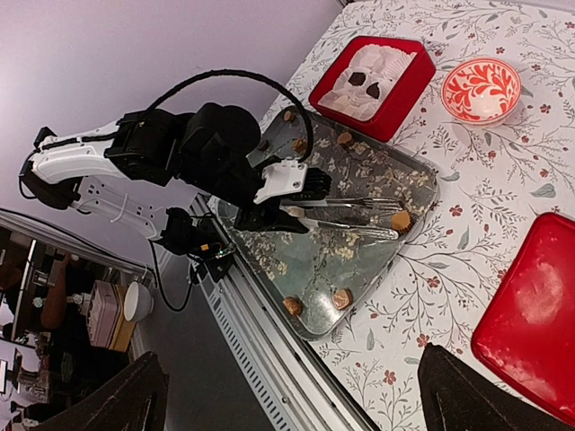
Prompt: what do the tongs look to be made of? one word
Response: metal

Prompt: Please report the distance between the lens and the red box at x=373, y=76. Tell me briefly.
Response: It's roughly 51.6 cm from the lens.

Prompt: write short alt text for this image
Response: A robot arm reaches over a table with a tray, a bowl and red containers on it.

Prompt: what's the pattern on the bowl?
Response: red leafy swirls on white

